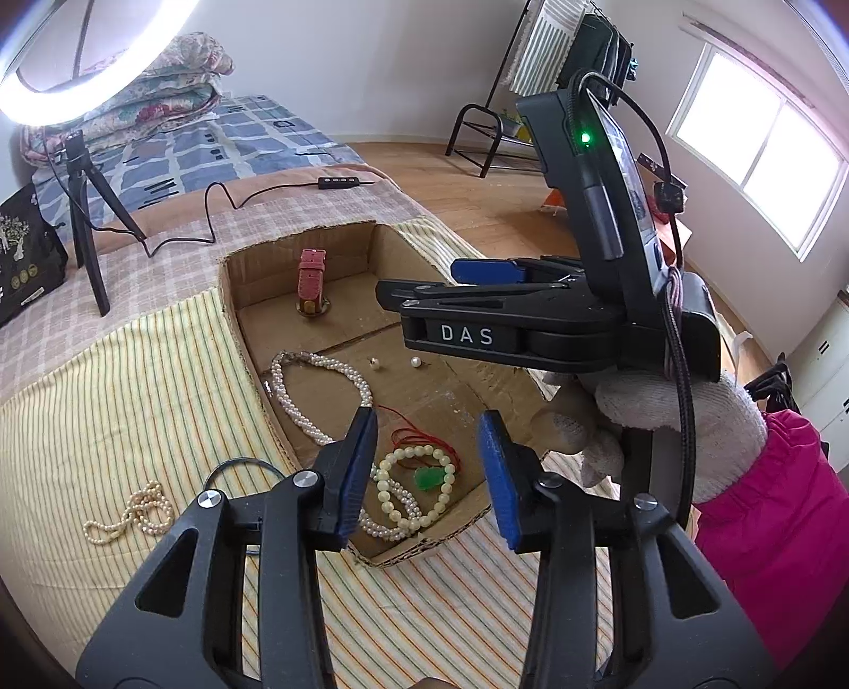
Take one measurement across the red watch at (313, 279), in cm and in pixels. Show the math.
Actual size ≈ 5.9 cm
Edges: (313, 248), (313, 317)
Apparent size = 317 - 248 = 69 px
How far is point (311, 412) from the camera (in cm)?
22.9
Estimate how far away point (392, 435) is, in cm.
23.1
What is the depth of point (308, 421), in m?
0.218
